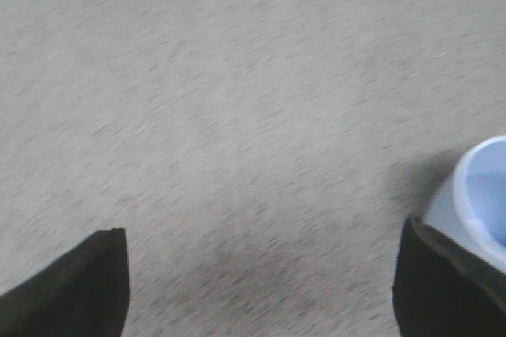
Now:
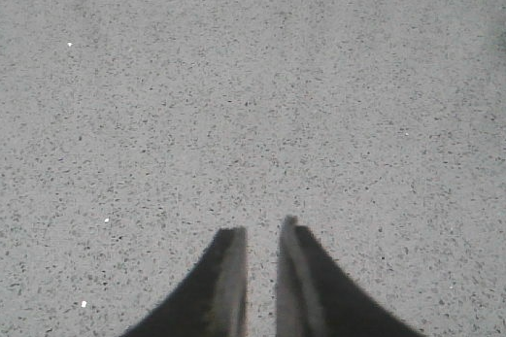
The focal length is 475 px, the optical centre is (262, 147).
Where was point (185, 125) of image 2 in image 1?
out of view
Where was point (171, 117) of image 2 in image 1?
out of view
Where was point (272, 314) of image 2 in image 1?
out of view
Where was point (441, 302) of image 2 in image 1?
out of view
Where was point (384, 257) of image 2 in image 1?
out of view
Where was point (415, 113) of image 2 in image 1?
out of view
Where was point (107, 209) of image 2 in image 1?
out of view
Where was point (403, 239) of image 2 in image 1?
out of view
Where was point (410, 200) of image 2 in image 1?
out of view
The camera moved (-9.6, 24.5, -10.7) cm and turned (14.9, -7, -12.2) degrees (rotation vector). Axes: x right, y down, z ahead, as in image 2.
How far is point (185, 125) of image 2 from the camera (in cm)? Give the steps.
In image 1: out of view, so can't triangulate
Estimated depth ≈ 36.3 cm
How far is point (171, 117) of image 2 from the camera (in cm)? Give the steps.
In image 1: out of view, so can't triangulate
Estimated depth ≈ 36.8 cm
